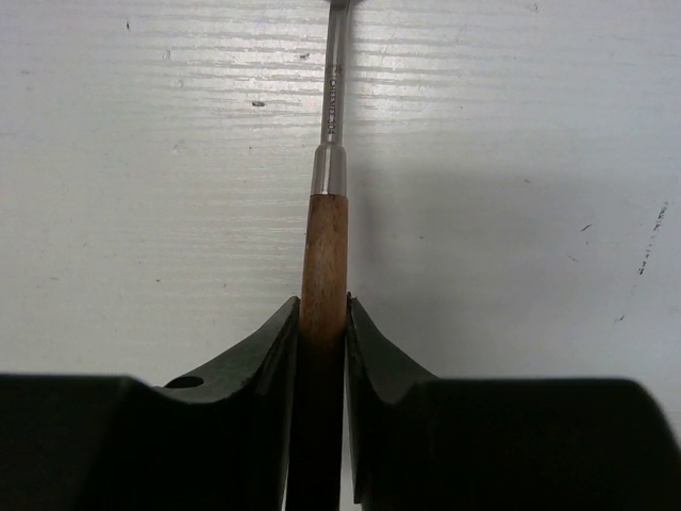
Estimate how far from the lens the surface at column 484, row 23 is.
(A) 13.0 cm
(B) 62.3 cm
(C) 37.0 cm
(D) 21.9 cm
A
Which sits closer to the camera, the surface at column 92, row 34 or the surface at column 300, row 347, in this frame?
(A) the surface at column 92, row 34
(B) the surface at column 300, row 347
B
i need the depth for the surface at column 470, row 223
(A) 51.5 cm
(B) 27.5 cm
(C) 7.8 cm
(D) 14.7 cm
D
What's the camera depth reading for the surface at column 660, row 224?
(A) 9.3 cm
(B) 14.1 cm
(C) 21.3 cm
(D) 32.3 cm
B
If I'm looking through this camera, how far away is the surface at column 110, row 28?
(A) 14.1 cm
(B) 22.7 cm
A
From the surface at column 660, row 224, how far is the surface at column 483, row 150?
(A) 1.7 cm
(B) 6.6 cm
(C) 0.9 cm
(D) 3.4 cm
B
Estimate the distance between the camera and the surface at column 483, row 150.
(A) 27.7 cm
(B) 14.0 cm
B
